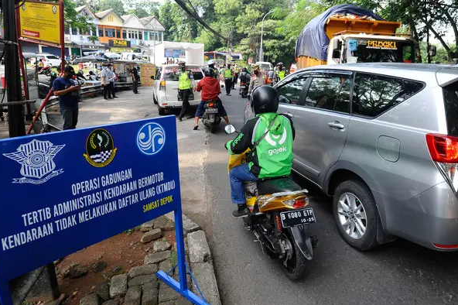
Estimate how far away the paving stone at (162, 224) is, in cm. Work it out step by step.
Edge pixels: (153, 223), (173, 223)
Physical span ~ 22.7 cm
Span in pixels = 173 - 153 = 20 px
Focal length ~ 350 px
Depth = focal length * physical span / span in pixels = 350 * 22.7 / 20 = 397.2 cm
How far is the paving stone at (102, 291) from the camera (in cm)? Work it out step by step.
Edge pixels: (103, 281), (103, 301)
Physical span ~ 15.2 cm
Span in pixels = 301 - 281 = 20 px
Depth = focal length * physical span / span in pixels = 350 * 15.2 / 20 = 266.0 cm
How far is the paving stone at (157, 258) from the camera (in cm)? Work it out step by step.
Edge pixels: (143, 260), (170, 255)
Physical span ~ 24.8 cm
Span in pixels = sqrt((170 - 143)**2 + (260 - 255)**2) = 27 px
Depth = focal length * physical span / span in pixels = 350 * 24.8 / 27 = 321.5 cm
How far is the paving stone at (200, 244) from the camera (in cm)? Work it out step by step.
Edge pixels: (193, 231), (201, 262)
Physical span ~ 30.5 cm
Span in pixels = sqrt((201 - 193)**2 + (262 - 231)**2) = 32 px
Depth = focal length * physical span / span in pixels = 350 * 30.5 / 32 = 333.6 cm
